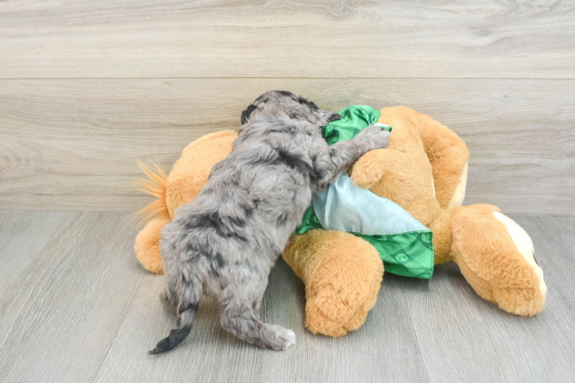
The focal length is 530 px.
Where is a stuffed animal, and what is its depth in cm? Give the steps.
Location: (358, 259)
Edges: (146, 206), (531, 241)
Size in pixels = √((531 − 146)² + (241 − 206)²) = 387 px
Physical size ≈ 48.3 cm
Depth = focal length × physical size / size in pixels = 530 × 48.3 / 387 = 66.1 cm
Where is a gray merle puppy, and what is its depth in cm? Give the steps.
Location: (252, 214)
Edges: (157, 353), (315, 107)
Size in pixels = √((315 − 157)² + (353 − 107)²) = 292 px
Physical size ≈ 33.2 cm
Depth = focal length × physical size / size in pixels = 530 × 33.2 / 292 = 60.3 cm
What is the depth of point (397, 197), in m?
0.665
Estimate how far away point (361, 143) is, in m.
0.653
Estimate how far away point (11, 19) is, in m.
0.768
